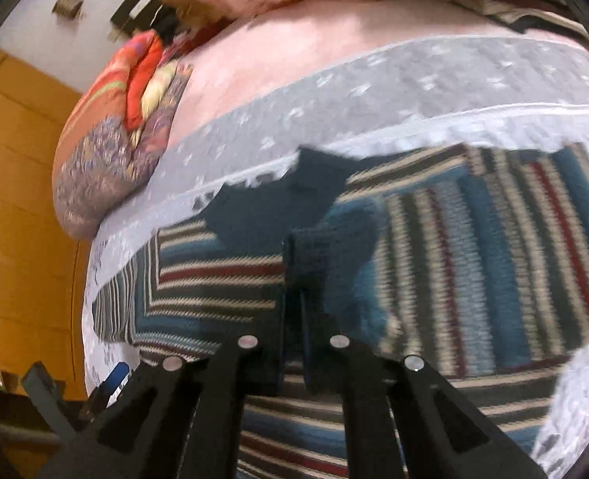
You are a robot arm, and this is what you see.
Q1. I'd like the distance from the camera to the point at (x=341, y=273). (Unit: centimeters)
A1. 18.2 centimeters.

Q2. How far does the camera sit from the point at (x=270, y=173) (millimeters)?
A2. 274 millimeters.

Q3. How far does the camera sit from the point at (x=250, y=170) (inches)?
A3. 11.6 inches.

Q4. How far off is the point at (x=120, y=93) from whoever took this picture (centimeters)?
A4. 35.4 centimeters.

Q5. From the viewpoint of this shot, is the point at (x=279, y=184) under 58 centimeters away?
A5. Yes.

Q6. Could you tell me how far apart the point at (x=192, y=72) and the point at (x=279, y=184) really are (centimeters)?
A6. 64.8 centimeters.

